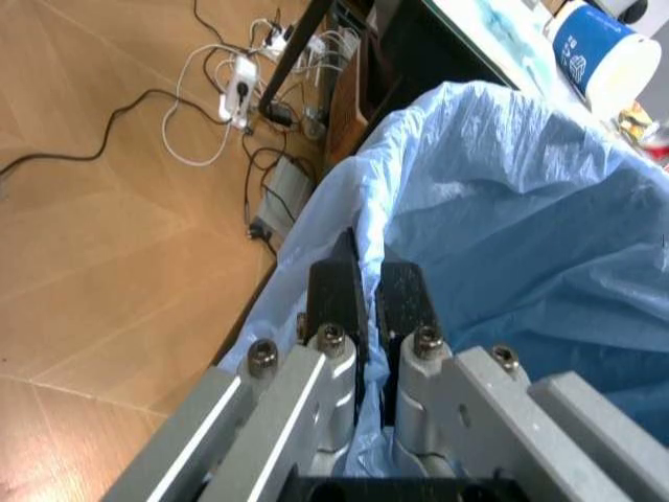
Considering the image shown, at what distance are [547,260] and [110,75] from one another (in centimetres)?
119.1

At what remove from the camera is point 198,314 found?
2.793 feet

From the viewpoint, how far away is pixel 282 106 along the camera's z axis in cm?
135.8

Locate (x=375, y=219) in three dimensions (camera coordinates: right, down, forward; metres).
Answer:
(0.014, -0.008, 0.109)

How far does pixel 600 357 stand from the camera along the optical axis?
0.674 feet

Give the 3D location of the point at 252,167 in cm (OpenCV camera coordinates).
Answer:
(-27.8, -21.8, 115.6)

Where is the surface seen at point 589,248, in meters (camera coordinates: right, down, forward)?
(0.152, -0.002, 0.199)

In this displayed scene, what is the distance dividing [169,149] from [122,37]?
358 millimetres

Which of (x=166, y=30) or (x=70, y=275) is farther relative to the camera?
(x=166, y=30)

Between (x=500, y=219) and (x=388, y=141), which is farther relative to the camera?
(x=500, y=219)

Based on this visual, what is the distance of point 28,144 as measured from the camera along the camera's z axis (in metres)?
0.792

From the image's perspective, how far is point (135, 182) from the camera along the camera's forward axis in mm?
901

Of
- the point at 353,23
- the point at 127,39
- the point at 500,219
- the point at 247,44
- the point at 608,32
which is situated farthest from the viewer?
the point at 353,23

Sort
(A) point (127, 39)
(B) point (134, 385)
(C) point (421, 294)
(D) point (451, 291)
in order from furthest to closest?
(A) point (127, 39), (B) point (134, 385), (D) point (451, 291), (C) point (421, 294)

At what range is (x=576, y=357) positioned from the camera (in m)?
0.213

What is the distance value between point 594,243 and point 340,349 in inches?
7.49

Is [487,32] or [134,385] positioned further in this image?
[134,385]

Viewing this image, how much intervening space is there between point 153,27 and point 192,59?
0.477 feet

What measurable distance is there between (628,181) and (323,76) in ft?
4.713

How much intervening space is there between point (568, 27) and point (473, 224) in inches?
17.44

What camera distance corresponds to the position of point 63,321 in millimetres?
690

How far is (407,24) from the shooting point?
0.827 feet

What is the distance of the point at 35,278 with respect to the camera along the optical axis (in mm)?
693
